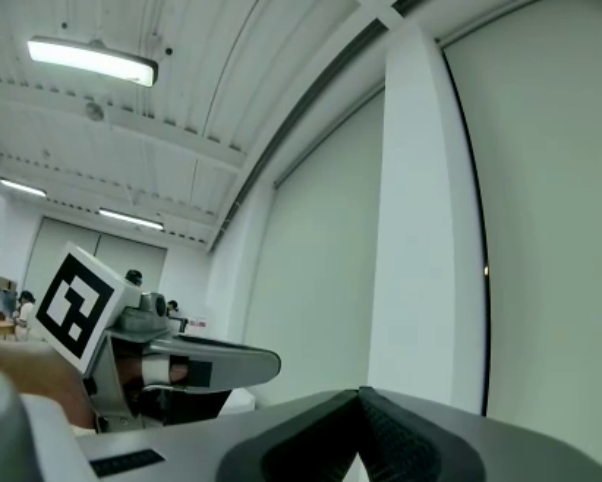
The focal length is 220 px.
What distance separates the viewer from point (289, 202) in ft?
5.630

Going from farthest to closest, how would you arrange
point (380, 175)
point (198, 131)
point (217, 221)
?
point (217, 221)
point (198, 131)
point (380, 175)

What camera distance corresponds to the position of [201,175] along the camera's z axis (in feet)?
9.135

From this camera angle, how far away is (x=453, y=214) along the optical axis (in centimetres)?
36.8

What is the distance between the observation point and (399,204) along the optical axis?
503mm

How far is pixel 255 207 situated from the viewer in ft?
6.817

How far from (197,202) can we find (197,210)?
24.1 centimetres

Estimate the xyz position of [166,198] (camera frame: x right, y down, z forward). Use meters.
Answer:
(-2.143, -0.706, 3.481)

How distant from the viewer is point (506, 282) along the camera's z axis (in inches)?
13.32

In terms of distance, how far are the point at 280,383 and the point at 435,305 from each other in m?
1.012

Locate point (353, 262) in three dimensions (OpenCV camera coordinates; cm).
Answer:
(19.6, 8.1, 81.4)

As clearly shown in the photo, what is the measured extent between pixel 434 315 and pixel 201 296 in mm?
5278

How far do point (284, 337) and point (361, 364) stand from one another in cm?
59.6

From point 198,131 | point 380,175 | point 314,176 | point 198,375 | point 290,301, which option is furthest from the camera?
point 198,131

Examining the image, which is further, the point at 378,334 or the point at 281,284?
the point at 281,284

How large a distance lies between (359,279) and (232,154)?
206.6cm

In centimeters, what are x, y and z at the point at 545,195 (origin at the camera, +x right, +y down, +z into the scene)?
(51.5, -13.0, 30.2)

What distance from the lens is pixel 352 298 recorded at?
759mm

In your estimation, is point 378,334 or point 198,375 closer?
point 198,375

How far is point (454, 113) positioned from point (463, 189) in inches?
12.48

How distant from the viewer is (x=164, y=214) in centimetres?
355.5

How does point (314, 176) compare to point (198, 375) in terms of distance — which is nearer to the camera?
point (198, 375)

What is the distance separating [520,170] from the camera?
36.8 cm
